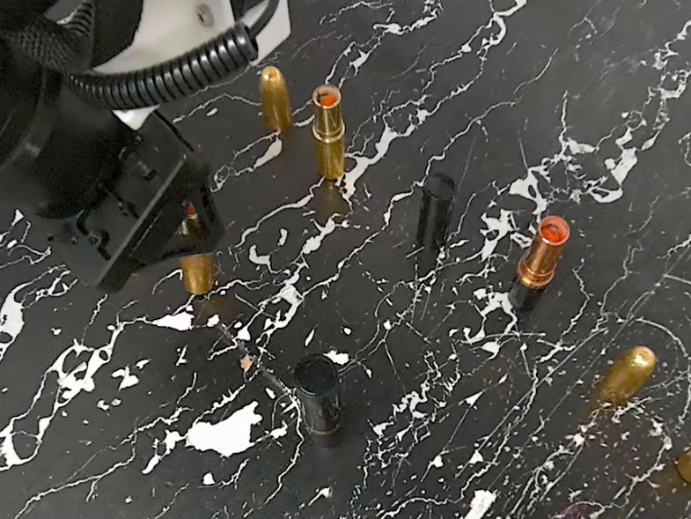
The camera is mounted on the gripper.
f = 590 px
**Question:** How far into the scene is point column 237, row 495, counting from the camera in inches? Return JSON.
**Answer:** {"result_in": 12.1}

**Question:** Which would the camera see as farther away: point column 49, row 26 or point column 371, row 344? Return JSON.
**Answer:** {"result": "point column 371, row 344"}

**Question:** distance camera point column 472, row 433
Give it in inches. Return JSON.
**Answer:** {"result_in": 12.6}

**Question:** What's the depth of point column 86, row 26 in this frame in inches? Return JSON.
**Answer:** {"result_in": 6.4}

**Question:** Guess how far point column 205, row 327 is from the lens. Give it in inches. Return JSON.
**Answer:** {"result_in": 14.1}

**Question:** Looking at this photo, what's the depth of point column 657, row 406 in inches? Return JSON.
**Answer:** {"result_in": 12.7}

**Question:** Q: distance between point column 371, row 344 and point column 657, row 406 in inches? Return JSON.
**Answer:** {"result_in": 6.6}

